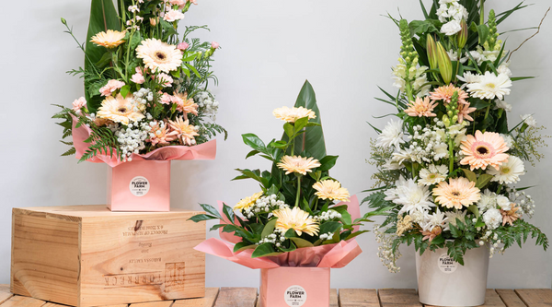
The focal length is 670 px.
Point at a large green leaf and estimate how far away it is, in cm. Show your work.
Location: (311, 132)
Opposite edges: (305, 81), (312, 156)
Span in pixels = √((312 − 305)² + (156 − 81)²) = 75 px
Real span ≈ 14.4 cm
Distance from the camera = focal length × real span / span in pixels = 670 × 14.4 / 75 = 128.6 cm
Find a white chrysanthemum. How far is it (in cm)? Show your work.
Location: (409, 195)
Opposite edges: (387, 190), (434, 205)
Span in pixels = √((434 − 387)² + (205 − 190)²) = 49 px
Real span ≈ 10.1 cm
Distance from the camera = focal length × real span / span in pixels = 670 × 10.1 / 49 = 138.1 cm
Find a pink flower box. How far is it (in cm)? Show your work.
Location: (140, 186)
Opposite edges: (108, 190), (169, 183)
Span in pixels = √((169 − 108)² + (190 − 183)²) = 61 px
Real span ≈ 13.1 cm
Distance from the camera = focal length × real span / span in pixels = 670 × 13.1 / 61 = 143.9 cm
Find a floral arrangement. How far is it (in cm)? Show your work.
Location: (291, 191)
Opposite edges: (269, 255), (309, 84)
Span in pixels = √((309 − 269)² + (255 − 84)²) = 176 px
Real span ≈ 32.1 cm
Distance from the camera = focal length × real span / span in pixels = 670 × 32.1 / 176 = 122.2 cm
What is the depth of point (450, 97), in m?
1.35
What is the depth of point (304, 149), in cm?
128.6
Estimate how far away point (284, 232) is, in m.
1.17
